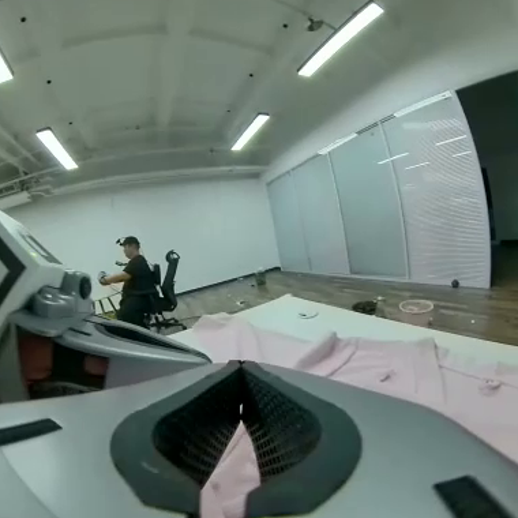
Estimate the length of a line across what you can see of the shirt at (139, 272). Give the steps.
Real size ≈ 39.5 cm
Opposite edges: (139, 255), (139, 295)
Size in pixels = 295 - 255 = 40 px
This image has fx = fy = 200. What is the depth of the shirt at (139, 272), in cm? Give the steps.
Distance from the camera = focal length · real size / size in pixels = 200 · 39.5 / 40 = 197.5 cm
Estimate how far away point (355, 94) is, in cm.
229.4
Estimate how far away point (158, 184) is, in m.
3.839
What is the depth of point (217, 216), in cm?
422.0
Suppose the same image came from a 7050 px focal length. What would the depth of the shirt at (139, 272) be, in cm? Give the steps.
Distance from the camera = focal length · real size / size in pixels = 7050 · 39.5 / 40 = 6961.9 cm
